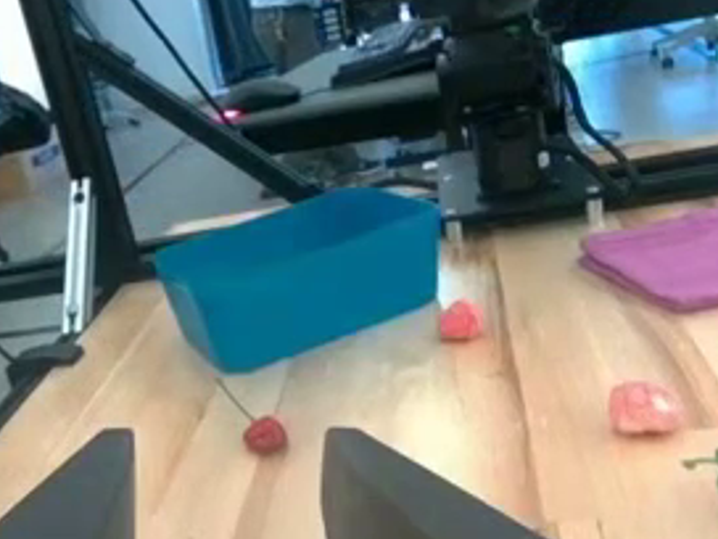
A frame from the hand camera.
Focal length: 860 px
Prompt: Is the surface at column 341, row 125 or is the surface at column 481, row 339 the farther one from the camera?
[1] the surface at column 341, row 125 [2] the surface at column 481, row 339
Response: 1

Prompt: Estimate the distance between the camera and the surface at column 428, row 371.
[1] 997mm [2] 534mm
Response: 2

Prompt: Say the depth of the surface at column 418, row 492.
[1] 87mm [2] 58mm
Response: 1

Prompt: Measured from the camera, is the surface at column 209, row 48 farther than the surface at column 56, row 347?
[1] No [2] Yes
Response: 2

Prompt: If you measured straight from the surface at column 418, row 492 to the surface at column 341, row 125 with a ruler, what would you get?
[1] 1062mm [2] 4648mm [3] 2222mm
Response: 1

Prompt: How far does the surface at column 302, row 239 lie from the point of view of this shot?
[1] 2249mm [2] 687mm [3] 1243mm
Response: 2

